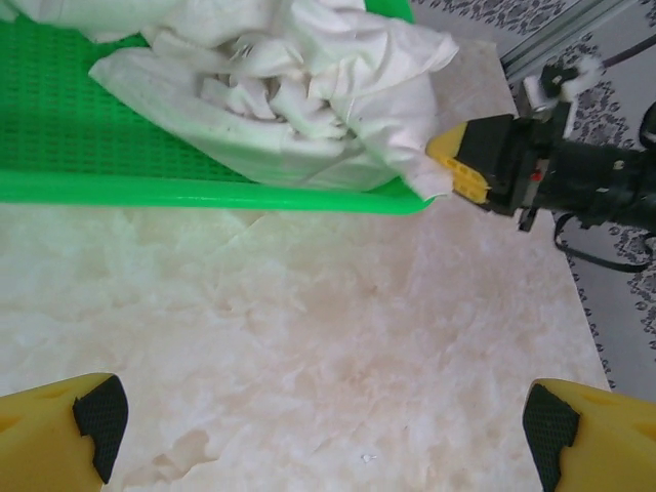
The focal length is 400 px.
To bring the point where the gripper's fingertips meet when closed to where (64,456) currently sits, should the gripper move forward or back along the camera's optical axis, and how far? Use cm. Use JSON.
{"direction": "back", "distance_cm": 2.0}

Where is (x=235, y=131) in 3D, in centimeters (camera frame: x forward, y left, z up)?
(33.8, 7.2, 9.9)

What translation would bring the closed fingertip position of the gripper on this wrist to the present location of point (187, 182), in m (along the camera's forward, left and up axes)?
(0.138, 0.078, 0.073)

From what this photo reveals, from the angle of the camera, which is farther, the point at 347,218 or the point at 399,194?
the point at 347,218

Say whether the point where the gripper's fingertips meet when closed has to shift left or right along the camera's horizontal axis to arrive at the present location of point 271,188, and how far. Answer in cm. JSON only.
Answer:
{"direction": "left", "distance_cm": 3.3}

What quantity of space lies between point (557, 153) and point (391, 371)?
0.238 m

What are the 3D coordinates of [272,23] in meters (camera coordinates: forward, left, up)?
(0.346, 0.042, 0.196)

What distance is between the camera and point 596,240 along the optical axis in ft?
2.089

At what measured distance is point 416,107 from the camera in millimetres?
359

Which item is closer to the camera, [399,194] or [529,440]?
[529,440]

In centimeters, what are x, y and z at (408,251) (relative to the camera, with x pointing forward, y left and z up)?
(44.5, -9.6, -0.2)

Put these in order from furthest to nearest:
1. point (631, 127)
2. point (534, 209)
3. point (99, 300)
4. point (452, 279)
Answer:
point (631, 127) → point (452, 279) → point (534, 209) → point (99, 300)

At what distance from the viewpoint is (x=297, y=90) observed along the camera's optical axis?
1.147 feet

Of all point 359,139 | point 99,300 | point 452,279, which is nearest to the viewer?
point 99,300

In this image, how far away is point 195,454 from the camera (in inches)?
11.29

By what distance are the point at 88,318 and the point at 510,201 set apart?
0.325m

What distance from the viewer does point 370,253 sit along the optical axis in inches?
16.40

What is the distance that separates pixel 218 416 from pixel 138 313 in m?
0.097

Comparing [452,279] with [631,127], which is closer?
[452,279]

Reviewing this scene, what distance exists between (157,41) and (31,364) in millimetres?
262

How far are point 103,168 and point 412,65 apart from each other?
0.267 metres

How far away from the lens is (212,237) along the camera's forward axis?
1.100ft

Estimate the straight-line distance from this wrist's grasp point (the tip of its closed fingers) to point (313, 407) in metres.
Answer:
0.268

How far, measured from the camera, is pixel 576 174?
29.0 centimetres

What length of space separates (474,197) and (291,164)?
0.546 feet

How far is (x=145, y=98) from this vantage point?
1.088ft

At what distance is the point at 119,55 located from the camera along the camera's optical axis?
328 millimetres
